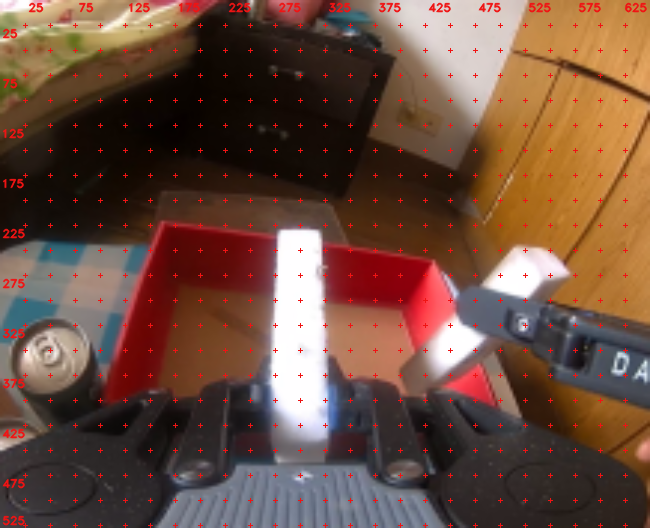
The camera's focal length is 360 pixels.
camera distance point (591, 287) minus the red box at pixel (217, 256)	0.22 m
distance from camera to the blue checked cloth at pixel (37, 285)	0.27 m
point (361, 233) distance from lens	1.00 m
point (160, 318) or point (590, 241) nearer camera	Point (160, 318)
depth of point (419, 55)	1.13 m
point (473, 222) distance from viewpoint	1.14 m
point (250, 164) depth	1.07 m
